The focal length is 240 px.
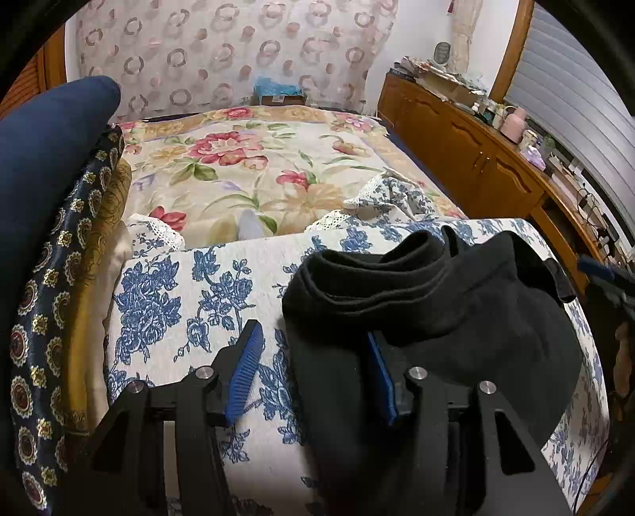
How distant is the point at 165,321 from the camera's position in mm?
113

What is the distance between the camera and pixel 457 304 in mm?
112

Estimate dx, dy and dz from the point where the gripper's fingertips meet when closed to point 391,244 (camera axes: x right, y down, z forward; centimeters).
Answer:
(5.7, -5.1, 3.8)

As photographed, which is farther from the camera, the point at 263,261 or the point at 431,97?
the point at 431,97

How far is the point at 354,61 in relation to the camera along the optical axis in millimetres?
1223

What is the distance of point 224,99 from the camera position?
1.272 meters

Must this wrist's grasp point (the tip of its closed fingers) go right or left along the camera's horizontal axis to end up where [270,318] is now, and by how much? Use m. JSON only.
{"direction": "left", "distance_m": 0.021}

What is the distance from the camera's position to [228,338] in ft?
0.378

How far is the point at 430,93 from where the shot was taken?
3.623 ft

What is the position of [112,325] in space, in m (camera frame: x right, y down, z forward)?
(-0.114, 0.033, 0.103)

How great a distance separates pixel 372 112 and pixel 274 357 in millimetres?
2014

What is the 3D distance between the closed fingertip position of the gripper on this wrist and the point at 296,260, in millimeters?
44

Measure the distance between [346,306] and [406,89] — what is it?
5.912 feet

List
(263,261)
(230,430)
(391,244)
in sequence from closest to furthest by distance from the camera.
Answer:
(230,430) < (263,261) < (391,244)

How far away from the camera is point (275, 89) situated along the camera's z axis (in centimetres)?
123.9

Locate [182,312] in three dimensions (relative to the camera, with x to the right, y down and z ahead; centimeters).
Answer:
(-7.0, 2.4, 11.8)

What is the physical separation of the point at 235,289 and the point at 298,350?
0.049 metres

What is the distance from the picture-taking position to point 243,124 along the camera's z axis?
79.1 centimetres

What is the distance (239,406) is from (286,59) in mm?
1766

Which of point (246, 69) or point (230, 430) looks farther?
point (246, 69)

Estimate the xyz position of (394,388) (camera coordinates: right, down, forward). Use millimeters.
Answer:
(27, 40, 71)

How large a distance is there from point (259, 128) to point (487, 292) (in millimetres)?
899

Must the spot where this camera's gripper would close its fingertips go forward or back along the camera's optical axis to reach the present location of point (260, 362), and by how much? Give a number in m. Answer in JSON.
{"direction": "back", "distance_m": 0.019}

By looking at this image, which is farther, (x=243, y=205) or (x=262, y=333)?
(x=243, y=205)

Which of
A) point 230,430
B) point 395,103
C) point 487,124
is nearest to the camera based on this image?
point 230,430

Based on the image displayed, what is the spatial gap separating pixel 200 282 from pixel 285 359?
6.4cm

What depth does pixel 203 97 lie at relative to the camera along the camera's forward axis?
120.5 centimetres
